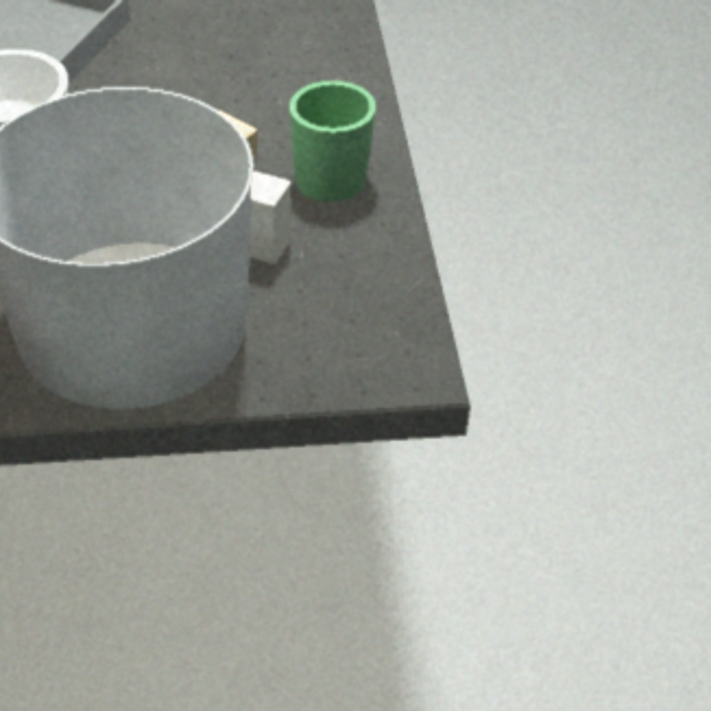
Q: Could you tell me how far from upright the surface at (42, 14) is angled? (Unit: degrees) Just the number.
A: 90
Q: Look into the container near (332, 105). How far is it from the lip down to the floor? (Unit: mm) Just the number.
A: 55
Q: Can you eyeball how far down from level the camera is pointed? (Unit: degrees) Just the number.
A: 46
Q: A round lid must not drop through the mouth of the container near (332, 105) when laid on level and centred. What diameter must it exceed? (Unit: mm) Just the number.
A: 49
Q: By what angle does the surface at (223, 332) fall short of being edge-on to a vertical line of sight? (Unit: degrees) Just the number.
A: 4
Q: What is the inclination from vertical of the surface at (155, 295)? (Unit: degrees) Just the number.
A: 3
